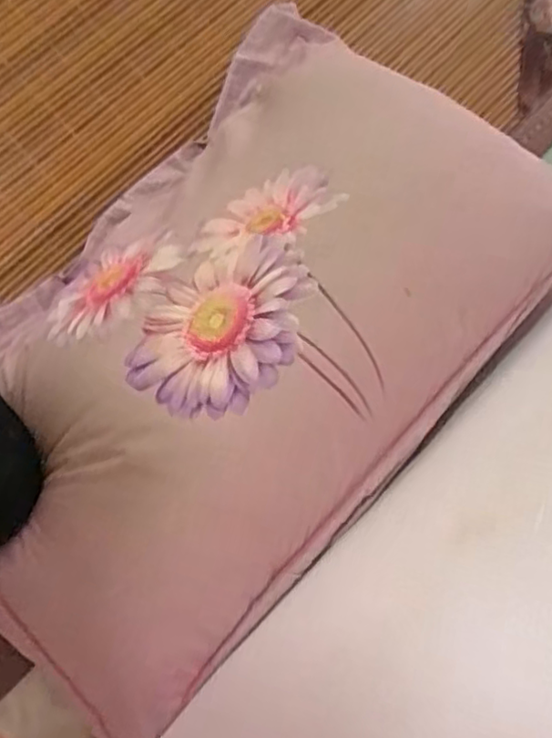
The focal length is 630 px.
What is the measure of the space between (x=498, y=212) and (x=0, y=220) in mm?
517

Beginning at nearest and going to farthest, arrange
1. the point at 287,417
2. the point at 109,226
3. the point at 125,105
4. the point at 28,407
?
1. the point at 287,417
2. the point at 28,407
3. the point at 109,226
4. the point at 125,105

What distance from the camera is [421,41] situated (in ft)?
3.220

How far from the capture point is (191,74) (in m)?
0.763

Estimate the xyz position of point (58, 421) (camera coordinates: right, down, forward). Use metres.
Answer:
(-0.205, 0.050, 0.584)

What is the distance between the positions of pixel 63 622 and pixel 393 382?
35.8cm

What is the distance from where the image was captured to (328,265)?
22.65 inches

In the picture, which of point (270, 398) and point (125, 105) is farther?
point (125, 105)

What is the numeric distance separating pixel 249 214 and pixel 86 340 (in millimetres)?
195

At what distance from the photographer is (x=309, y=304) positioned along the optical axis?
568 millimetres

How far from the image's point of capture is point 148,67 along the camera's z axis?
76.7 centimetres

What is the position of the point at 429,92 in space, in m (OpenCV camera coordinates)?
(0.157, -0.285, 0.666)

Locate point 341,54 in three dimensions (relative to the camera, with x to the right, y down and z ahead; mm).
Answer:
(73, -359, 730)

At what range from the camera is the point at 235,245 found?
23.11 inches

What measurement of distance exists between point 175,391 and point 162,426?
3.2cm

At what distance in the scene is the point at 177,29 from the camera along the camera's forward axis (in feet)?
2.611

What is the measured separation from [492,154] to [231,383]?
0.338 meters

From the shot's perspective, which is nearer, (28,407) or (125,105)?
(28,407)

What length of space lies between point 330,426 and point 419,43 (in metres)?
0.710

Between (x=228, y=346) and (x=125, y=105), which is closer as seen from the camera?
(x=228, y=346)

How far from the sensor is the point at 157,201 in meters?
0.687

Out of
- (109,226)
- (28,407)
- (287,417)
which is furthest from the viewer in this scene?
(109,226)

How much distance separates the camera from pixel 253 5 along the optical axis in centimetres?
78.7
